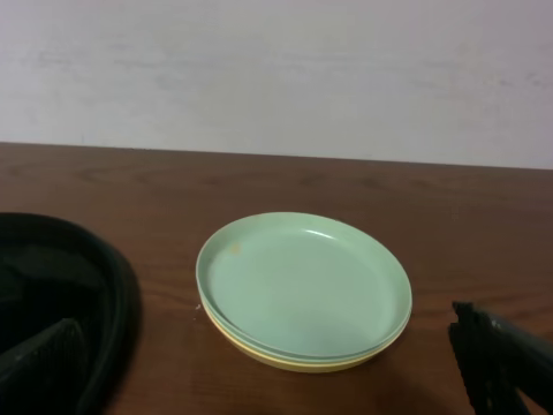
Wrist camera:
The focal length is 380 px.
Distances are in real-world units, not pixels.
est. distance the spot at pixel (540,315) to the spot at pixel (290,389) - 9.4in
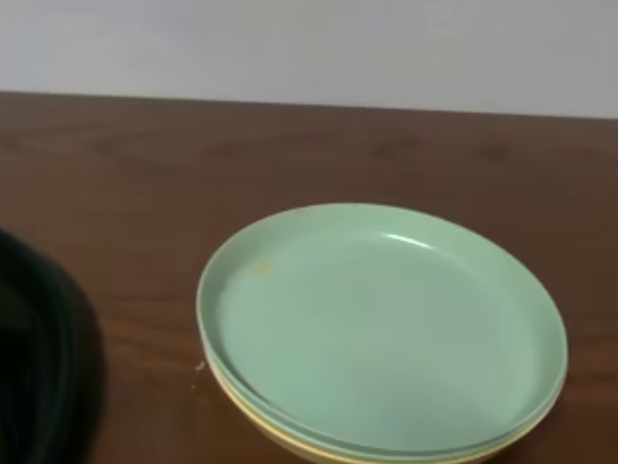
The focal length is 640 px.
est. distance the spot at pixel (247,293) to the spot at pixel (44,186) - 8.5in
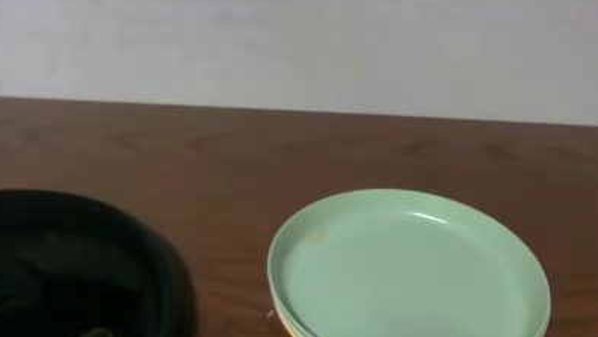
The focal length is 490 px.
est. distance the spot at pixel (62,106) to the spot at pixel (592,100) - 26.4in
